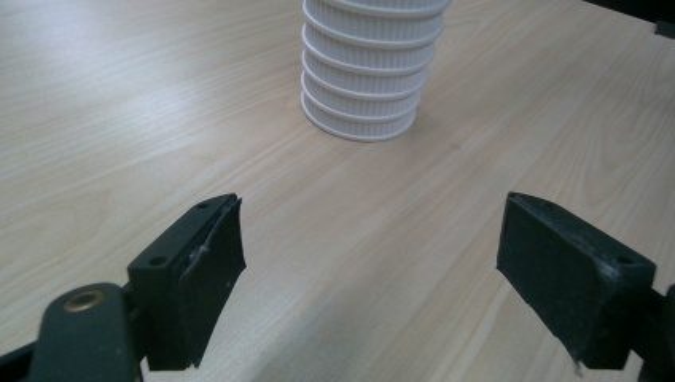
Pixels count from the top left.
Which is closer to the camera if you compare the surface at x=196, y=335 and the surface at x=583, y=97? the surface at x=196, y=335
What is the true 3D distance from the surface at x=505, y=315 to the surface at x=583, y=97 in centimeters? approximately 22.8 centimeters
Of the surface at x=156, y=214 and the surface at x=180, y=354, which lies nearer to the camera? the surface at x=180, y=354
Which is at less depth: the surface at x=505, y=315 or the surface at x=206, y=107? the surface at x=505, y=315
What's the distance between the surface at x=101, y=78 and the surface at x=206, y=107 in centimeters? approximately 7.8 centimeters
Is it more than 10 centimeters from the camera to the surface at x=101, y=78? yep
